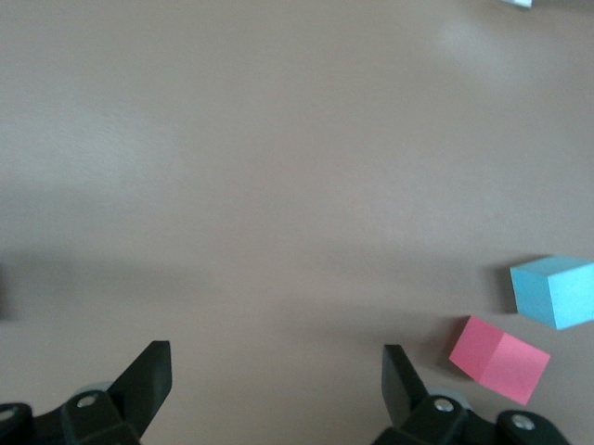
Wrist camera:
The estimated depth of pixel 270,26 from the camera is 38 cm.
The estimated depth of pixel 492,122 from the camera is 41 cm.
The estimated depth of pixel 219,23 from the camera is 38 cm.
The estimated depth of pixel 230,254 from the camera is 39 cm.
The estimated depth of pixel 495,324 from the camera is 43 cm.
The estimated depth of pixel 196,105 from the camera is 38 cm.
